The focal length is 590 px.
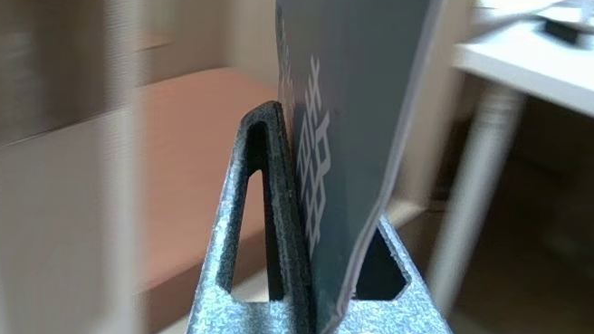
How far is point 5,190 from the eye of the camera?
0.298 metres

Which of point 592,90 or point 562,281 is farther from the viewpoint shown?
point 562,281

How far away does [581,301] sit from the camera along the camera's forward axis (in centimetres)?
154.5

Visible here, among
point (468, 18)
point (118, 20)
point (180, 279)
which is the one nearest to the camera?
point (118, 20)

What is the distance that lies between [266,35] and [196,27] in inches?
5.51

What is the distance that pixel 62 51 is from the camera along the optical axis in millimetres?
270

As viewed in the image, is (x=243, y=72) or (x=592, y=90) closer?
(x=592, y=90)

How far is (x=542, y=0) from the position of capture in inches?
43.03

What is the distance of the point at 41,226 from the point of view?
1.074 ft

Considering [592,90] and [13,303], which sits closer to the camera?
[13,303]

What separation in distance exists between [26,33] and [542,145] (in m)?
1.947

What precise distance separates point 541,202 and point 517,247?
27.5 cm

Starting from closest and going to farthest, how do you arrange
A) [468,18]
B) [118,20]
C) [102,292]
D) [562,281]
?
[118,20], [102,292], [468,18], [562,281]

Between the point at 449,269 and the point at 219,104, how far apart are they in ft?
1.647

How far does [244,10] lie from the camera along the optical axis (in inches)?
45.94

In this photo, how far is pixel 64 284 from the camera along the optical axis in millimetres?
361

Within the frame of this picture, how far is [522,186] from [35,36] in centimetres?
189.2

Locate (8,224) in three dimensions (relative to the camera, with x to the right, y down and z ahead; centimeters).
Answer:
(-15.7, 3.2, 30.9)

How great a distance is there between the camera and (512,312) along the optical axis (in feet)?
4.820

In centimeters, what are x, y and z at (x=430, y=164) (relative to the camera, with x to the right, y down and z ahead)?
(21.5, -0.6, 100.2)

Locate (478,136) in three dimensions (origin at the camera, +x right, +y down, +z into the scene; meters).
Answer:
(0.283, -0.050, 0.972)

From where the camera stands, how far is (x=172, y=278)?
68.4cm

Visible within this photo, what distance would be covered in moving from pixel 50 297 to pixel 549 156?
6.275 feet
